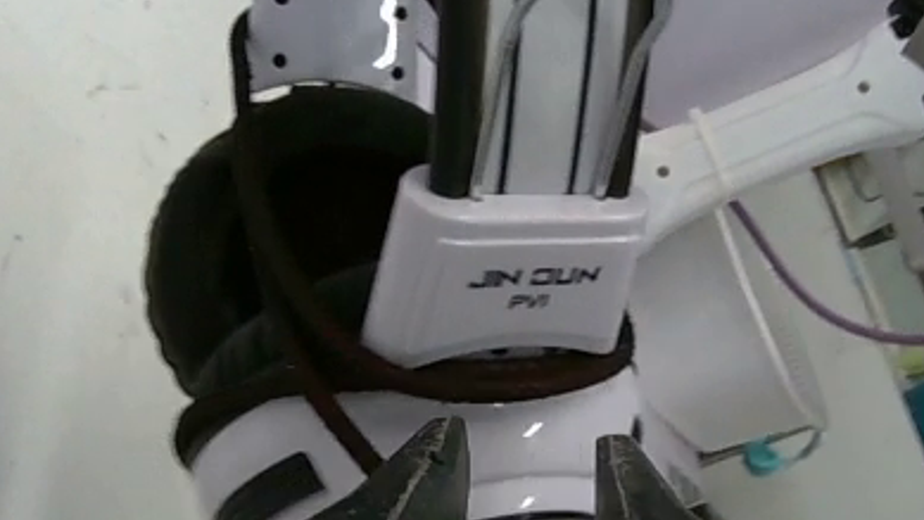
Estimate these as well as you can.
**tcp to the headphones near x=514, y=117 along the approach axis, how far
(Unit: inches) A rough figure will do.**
Something like 2 in.

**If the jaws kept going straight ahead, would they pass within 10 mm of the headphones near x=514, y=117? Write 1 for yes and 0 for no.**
0

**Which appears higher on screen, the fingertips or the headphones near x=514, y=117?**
The headphones near x=514, y=117 is higher in the 2D image.

